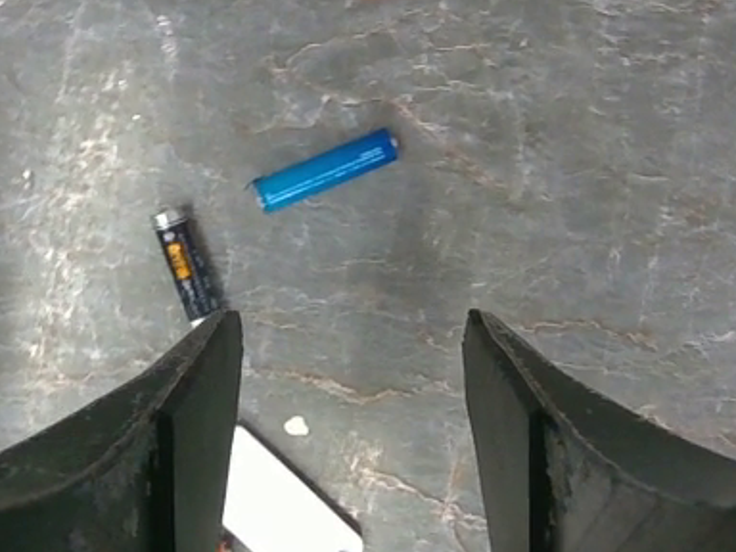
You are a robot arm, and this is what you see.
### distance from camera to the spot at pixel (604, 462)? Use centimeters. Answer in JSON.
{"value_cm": 7.8}

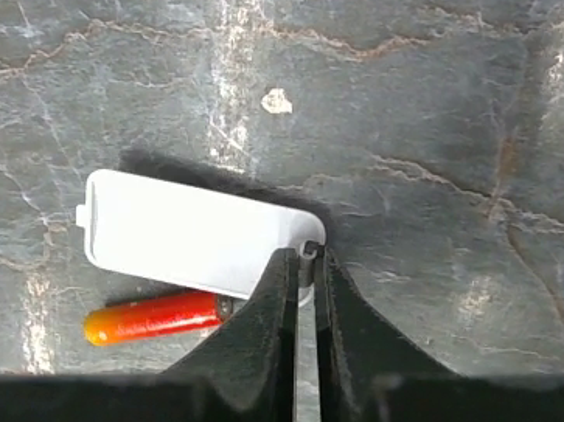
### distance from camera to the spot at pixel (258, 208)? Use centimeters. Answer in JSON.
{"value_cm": 15.2}

